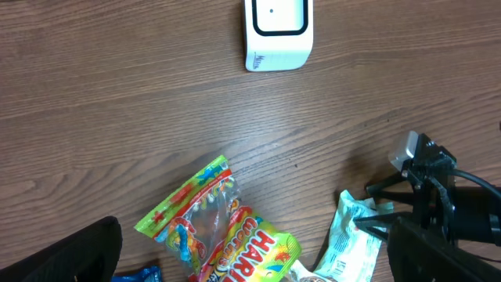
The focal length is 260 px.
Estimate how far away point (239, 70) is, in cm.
37.9
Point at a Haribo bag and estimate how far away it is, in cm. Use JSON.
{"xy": [230, 247], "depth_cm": 29.4}
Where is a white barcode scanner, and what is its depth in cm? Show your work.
Location: (279, 19)
Opposite edges: (245, 35), (312, 35)
Size in the image = 312 − 245 = 67 px
Physical size ≈ 8.8 cm
Distance from the camera = focal length × physical size / size in the image = 260 × 8.8 / 67 = 34.1 cm
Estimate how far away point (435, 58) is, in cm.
42.0
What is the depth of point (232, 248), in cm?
29.3
